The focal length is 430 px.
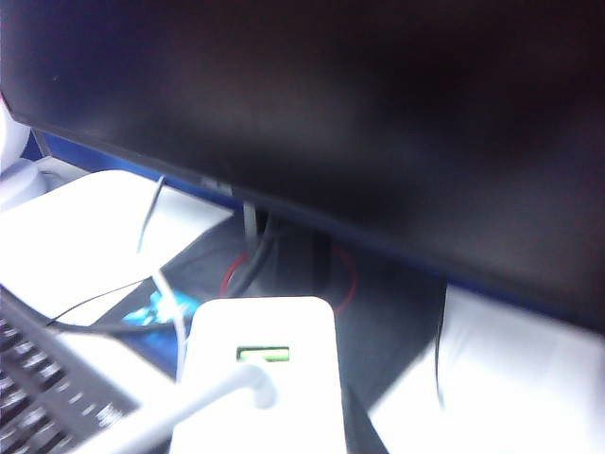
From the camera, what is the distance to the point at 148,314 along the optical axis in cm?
38.0

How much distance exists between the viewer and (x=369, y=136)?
0.192m

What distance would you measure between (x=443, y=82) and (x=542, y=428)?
242 millimetres

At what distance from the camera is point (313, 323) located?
100 mm

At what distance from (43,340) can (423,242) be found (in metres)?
0.313

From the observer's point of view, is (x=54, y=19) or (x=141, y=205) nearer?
(x=54, y=19)

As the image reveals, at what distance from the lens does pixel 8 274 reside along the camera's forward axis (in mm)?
455

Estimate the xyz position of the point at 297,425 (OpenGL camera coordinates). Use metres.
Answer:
(-0.002, -0.039, -0.085)

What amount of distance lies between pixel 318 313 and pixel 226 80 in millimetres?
163

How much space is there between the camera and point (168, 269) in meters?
0.429

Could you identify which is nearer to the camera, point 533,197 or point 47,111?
point 533,197

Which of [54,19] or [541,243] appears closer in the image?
[541,243]

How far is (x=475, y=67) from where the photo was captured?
0.490 ft

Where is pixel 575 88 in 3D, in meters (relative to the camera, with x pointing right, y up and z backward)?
(0.084, 0.043, -0.135)

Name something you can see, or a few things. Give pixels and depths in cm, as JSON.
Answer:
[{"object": "charger", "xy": [269, 397], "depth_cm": 8.4}]

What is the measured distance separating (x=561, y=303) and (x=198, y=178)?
8.86 inches

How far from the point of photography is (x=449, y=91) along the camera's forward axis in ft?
0.523

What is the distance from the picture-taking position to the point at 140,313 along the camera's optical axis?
38.3 cm
